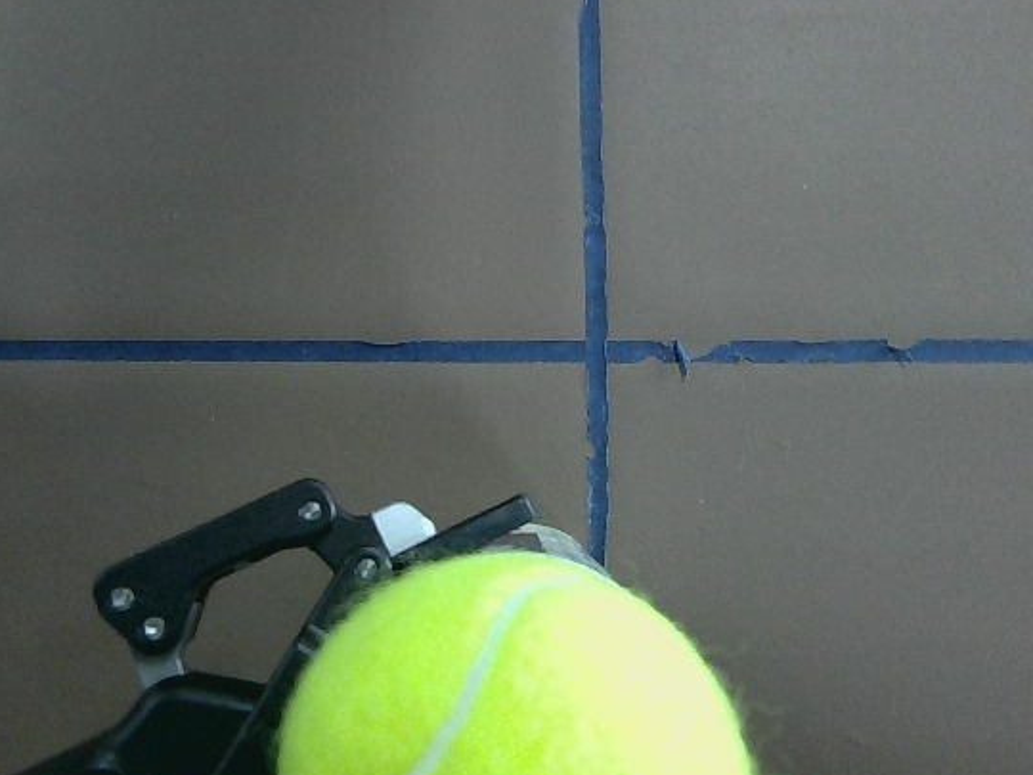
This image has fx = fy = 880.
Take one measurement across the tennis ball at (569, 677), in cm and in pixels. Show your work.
Actual size ≈ 8.1 cm
Edge pixels: (301, 677), (714, 677)
Size in the image = 714 - 301 = 413 px
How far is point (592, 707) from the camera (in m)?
0.144
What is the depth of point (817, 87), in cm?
40.1
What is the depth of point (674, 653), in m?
0.160
